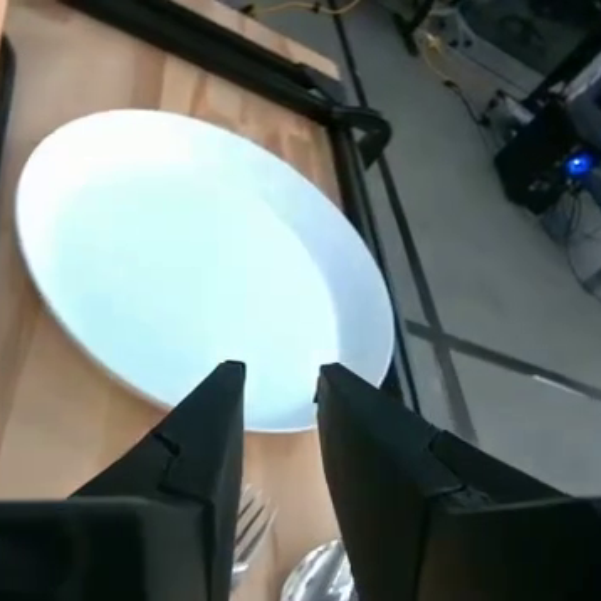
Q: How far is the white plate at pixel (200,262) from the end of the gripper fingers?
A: Roughly 26.5 cm
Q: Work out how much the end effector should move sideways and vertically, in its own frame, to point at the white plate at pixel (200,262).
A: Left by 3.6 cm, down by 5.0 cm
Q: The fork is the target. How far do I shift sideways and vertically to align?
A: Left by 0.1 cm, down by 14.3 cm
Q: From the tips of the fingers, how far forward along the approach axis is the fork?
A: Roughly 12.6 cm
